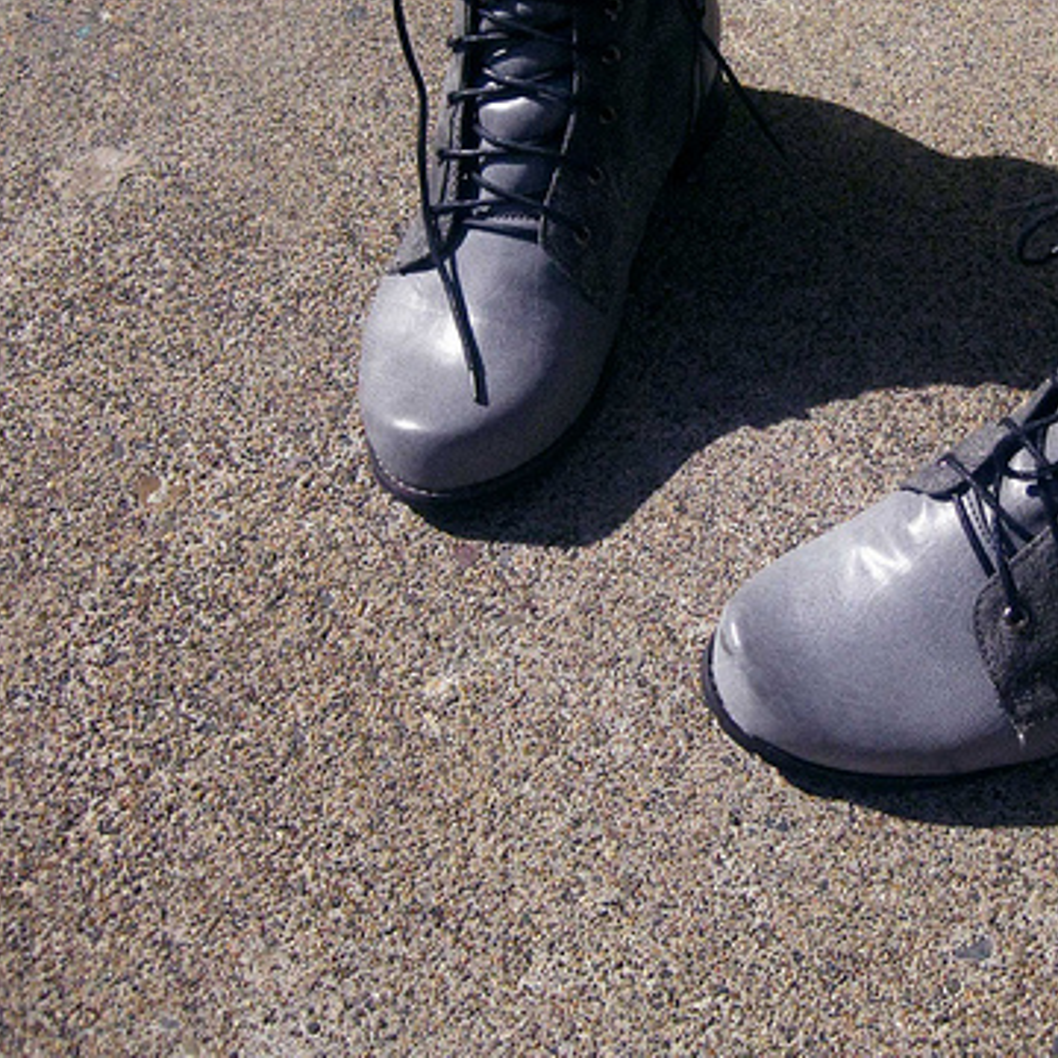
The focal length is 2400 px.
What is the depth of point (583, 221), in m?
0.917
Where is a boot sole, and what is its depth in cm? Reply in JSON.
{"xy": [853, 777], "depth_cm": 80.7}
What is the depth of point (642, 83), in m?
0.938
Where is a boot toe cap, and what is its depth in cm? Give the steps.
Location: (865, 650)
Edges: (709, 674), (974, 639)
Span in pixels = √((974 − 709)² + (674 − 639)²) = 267 px
True span ≈ 8.9 cm
Depth = focal length × true span / span in pixels = 2400 × 8.9 / 267 = 80.0 cm
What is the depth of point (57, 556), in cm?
90.2
